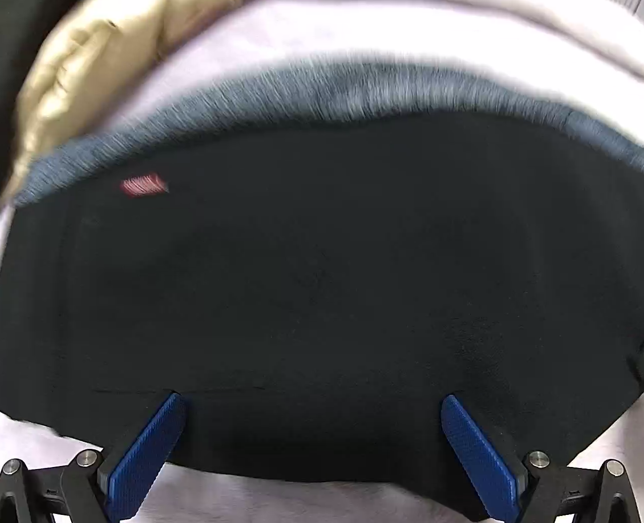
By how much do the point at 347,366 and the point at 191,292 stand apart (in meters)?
0.076

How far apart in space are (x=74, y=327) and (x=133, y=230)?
67 millimetres

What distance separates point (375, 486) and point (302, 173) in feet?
0.468

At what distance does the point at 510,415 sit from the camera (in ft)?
0.330

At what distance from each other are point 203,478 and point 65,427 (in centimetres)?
9.6

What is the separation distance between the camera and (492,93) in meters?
0.160

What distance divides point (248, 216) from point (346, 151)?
5.8 centimetres

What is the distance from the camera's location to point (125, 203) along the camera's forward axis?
15.3 centimetres

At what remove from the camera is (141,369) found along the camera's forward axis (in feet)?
0.401

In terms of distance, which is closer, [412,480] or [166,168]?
[412,480]

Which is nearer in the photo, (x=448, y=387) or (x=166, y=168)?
(x=448, y=387)

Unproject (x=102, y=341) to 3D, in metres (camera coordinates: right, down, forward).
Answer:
(-0.114, 0.038, 0.128)

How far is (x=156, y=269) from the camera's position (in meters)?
0.137

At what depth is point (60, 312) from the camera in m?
0.136

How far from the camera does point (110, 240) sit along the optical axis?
0.480ft

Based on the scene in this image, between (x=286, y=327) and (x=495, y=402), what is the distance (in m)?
0.093

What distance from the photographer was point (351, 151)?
149mm

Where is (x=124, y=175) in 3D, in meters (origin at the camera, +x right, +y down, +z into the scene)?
(-0.120, -0.057, 0.160)

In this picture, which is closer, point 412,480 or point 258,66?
point 412,480

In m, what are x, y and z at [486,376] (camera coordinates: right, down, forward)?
(0.067, 0.045, 0.108)

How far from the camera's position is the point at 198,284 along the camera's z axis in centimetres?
13.3
